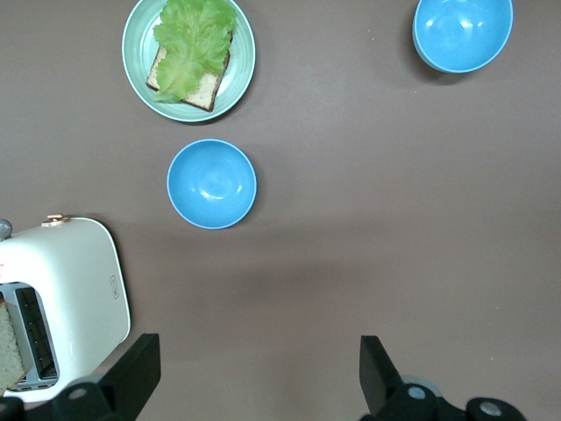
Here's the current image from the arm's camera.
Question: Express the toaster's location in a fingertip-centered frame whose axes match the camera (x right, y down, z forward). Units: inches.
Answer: (-10.7, 1.6, 10.6)

